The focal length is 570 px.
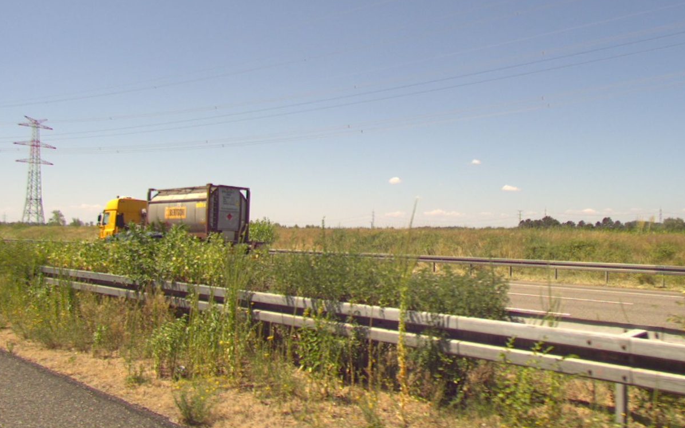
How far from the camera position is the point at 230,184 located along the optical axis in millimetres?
27368

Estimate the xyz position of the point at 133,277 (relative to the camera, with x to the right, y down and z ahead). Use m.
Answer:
(-2.83, 0.84, 7.93)

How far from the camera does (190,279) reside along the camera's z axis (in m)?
7.65

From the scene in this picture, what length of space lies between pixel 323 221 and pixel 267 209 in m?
23.6

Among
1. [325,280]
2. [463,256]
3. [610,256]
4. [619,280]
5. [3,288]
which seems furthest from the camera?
[463,256]

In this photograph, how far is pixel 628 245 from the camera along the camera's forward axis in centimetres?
2451

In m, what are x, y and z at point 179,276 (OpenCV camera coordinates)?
(-2.09, 0.78, 7.48)

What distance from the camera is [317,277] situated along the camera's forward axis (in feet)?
19.1

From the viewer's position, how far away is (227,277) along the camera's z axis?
6.99m

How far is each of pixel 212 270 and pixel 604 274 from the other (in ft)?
65.7

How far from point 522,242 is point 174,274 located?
23.1 m

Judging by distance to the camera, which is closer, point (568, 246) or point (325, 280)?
point (325, 280)

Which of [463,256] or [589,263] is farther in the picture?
[463,256]

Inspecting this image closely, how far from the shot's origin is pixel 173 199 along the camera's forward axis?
31.2m

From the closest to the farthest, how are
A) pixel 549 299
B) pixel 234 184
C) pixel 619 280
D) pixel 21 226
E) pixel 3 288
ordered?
pixel 549 299
pixel 3 288
pixel 619 280
pixel 234 184
pixel 21 226

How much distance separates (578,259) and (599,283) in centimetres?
340

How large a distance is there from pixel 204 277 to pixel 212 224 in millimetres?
21393

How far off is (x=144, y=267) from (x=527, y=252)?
22.5 metres

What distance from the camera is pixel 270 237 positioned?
28.9 metres

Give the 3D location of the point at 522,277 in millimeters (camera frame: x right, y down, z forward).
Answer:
(8061, 2730, 25193)

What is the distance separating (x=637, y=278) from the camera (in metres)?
22.0

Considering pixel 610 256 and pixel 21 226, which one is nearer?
pixel 610 256

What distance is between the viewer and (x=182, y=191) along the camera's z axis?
30.9 metres
